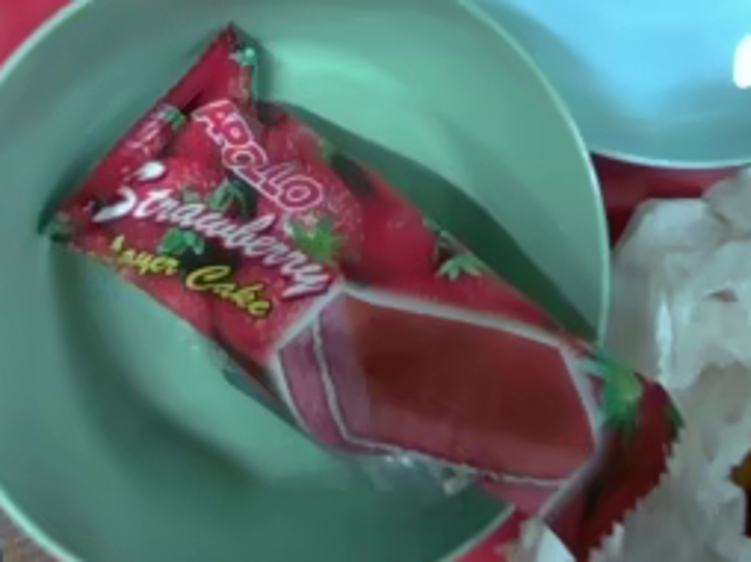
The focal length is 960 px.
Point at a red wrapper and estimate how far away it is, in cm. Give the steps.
Pixel: (415, 362)
Endpoints: (138, 125), (607, 523)
Size in the image = sqrt((607 - 138)^2 + (523 - 125)^2) = 615 px
Real size ≈ 11.4 cm
Distance from the camera = focal length * real size / size in the image = 960 * 11.4 / 615 = 17.8 cm
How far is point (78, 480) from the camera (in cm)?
16.8
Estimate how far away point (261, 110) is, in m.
0.190
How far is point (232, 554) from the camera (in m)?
0.173
